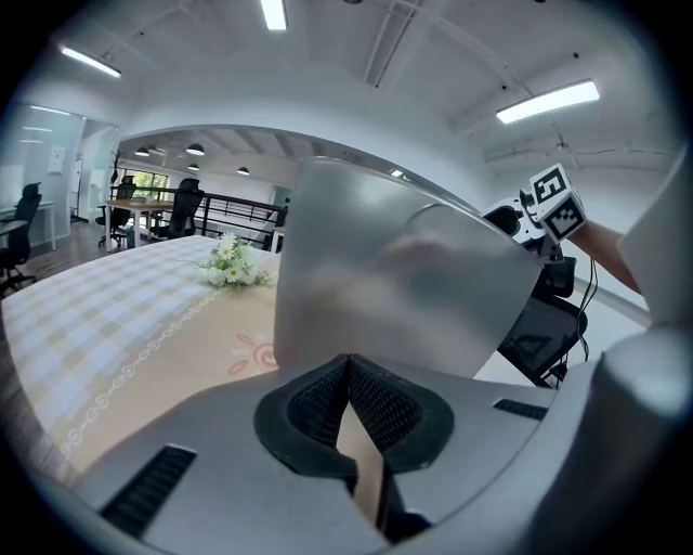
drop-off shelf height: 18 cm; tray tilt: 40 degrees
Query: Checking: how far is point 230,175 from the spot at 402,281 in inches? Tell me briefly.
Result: That's roughly 202.6 inches.
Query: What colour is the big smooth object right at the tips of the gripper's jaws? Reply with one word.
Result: Silver
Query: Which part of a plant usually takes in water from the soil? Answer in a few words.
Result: The roots
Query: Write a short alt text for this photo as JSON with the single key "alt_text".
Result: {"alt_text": "Wide-angle view from a gripper over a table with a checked cloth and white flowers, in a bright office"}
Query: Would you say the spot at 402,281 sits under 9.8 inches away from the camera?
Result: yes
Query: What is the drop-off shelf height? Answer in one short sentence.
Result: The drop-off shelf height is 18 cm.
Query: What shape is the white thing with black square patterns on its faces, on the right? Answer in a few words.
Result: A cube
